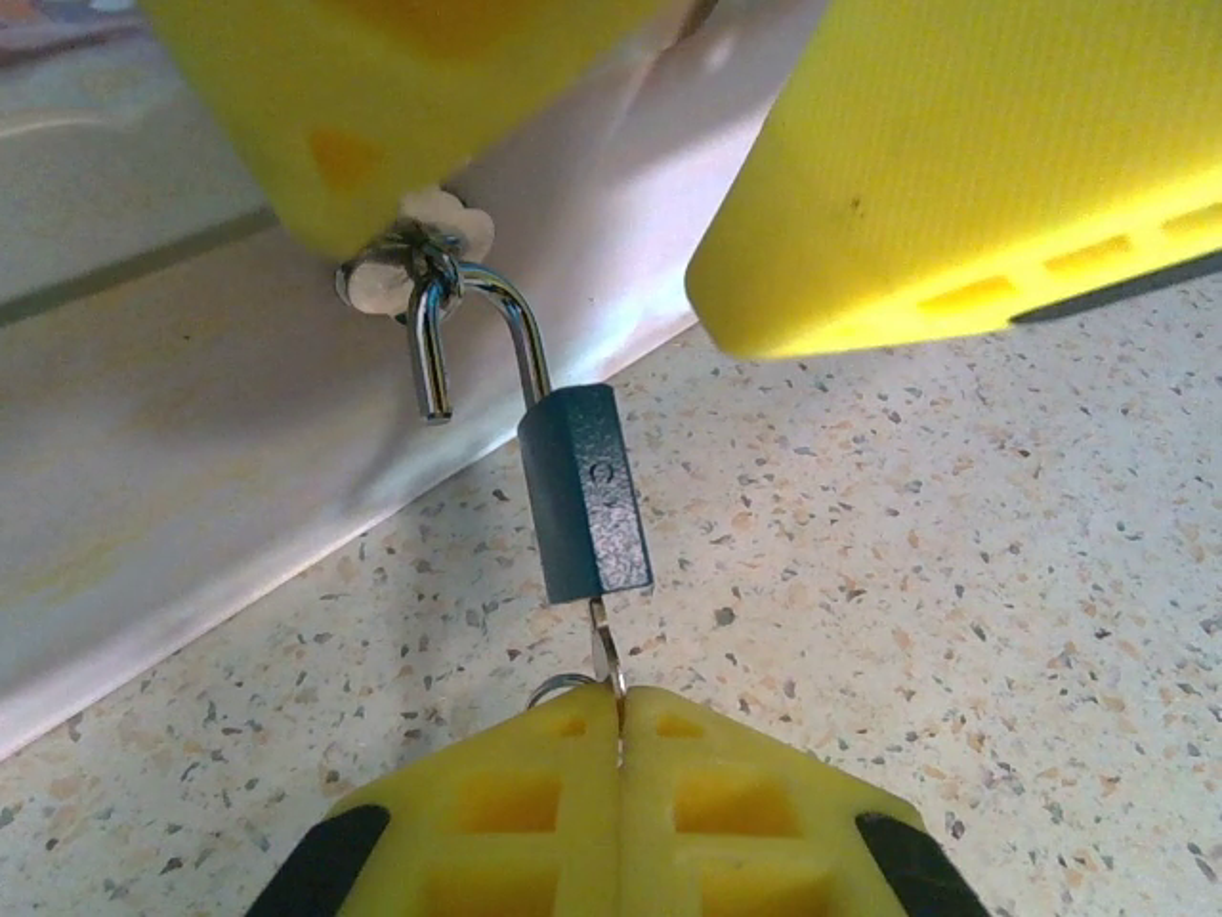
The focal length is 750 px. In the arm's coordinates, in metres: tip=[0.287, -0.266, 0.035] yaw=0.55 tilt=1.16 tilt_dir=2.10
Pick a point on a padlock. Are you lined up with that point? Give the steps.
Padlock: at (589, 493)
Spot straight below the gripper: (613, 789)
Error right in the image ~ -0.005 m
Error up in the image ~ 0.019 m
Image right, in the arm's axes = (cos(yaw), sin(yaw)) = (cos(0.55), sin(0.55)) = (0.853, 0.523)
Image up, in the arm's axes = (-sin(yaw), cos(yaw)) = (-0.523, 0.853)
Move = error right * image right + error up * image up = -0.005 * (0.853, 0.523) + 0.019 * (-0.523, 0.853) = (-0.014, 0.014) m
New position = tip + move = (0.287, -0.266) + (-0.014, 0.014) = (0.273, -0.252) m
Distance to move = sqrt((-0.014)**2 + 0.014**2) = 0.01980 m
Lined up (within 0.02 m)? 0.01980 < 0.02, so yes
